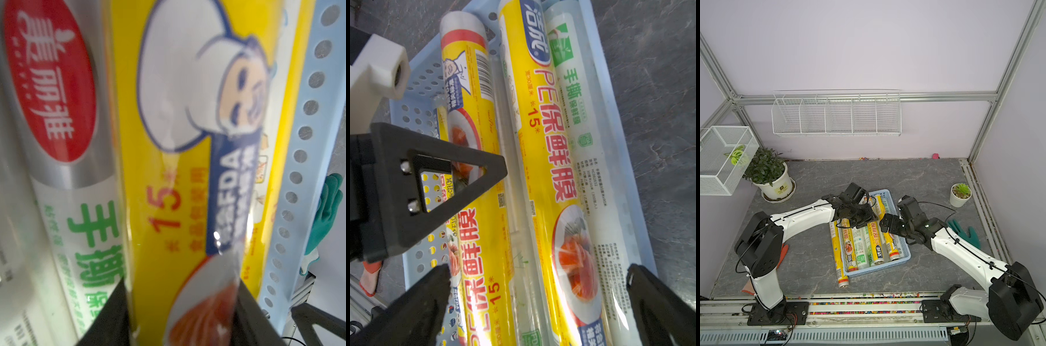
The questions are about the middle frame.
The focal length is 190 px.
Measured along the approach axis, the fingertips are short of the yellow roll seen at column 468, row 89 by 0.106 m.
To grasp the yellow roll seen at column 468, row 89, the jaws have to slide left.
